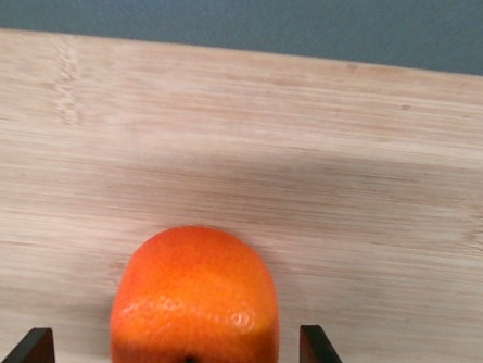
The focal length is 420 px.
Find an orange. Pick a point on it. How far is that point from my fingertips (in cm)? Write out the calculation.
Where the fingertips would meet: at (178, 354), depth ≈ 16.4 cm
Orange: at (195, 314), depth ≈ 14.1 cm
Ahead = object depth − fingertip depth = 14.1 − 16.4 = -2.3 cm
Right of the fingertips ≈ 0.7 cm
Down from the fingertips ≈ -2.2 cm
Distance = √(ahead² + right² + down²) = √((-2.3)² + 0.7² + (-2.2)²) = 3.3 cm
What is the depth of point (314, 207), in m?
0.178
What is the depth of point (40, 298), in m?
0.200
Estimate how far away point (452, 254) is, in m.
0.182
